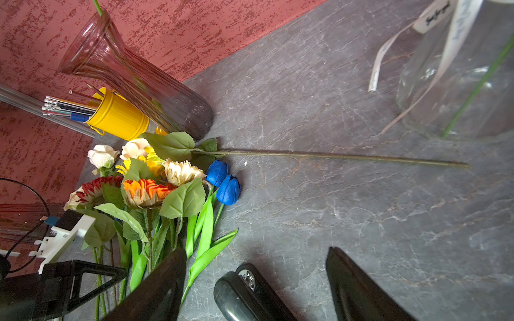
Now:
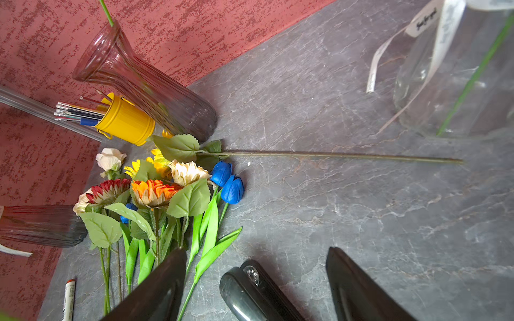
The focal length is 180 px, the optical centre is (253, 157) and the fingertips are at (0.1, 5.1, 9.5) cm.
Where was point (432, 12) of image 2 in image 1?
[445, 5]
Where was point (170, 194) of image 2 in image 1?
[163, 194]
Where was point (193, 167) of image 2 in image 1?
[188, 166]
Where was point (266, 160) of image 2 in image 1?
[263, 159]
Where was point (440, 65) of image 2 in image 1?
[451, 63]
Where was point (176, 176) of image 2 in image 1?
[170, 175]
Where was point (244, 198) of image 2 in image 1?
[240, 199]
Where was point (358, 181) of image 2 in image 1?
[358, 184]
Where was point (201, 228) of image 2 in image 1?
[196, 229]
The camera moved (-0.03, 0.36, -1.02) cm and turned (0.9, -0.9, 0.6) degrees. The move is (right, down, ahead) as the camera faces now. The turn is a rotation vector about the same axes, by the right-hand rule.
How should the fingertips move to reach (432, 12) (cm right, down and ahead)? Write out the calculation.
Same point in image 1: (445, 5)
Lens distortion: small
Corrected for the turn = (445, 5) rotated by (-0.9, 0.9, -0.6) degrees = (447, 5)
Disparity in x = 447 - 432 = 15 px
Pixels from centre = 447 - 253 = 194 px
Depth = (focal length * move right - pixels from centre * move ahead) / disparity = (180 * (-0.03) - 194 * (-1.02)) / 15 = (-5.4 - (-197.88)) / 15 = 192.48 / 15 = 12.8 cm
Right of the camera ≈ 12.8 cm
Down from the camera ≈ -9.6 cm
Offset = (right, down, depth) - fingertips = (12.8, -9.6, 12.8) - (0.1, 5.1, 9.5) = (12.7, -14.7, 3.3) cm
Between the fingers? no
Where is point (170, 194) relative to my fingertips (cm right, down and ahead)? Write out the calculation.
Same point in image 1: (163, 194)
Lens distortion: small
Corrected for the turn = (163, 194) rotated by (-0.9, 0.9, -0.6) degrees = (167, 198)
Disparity in y = 198 - 194 = 4 px, too small to triangulate
Depth ≈ 29.6 cm
Right of the camera ≈ -13.7 cm
Down from the camera ≈ 5.8 cm
Offset = (right, down, depth) - fingertips = (-13.7, 5.8, 29.6) - (0.1, 5.1, 9.5) = (-13.8, 0.7, 20.1) cm
Between the fingers? no
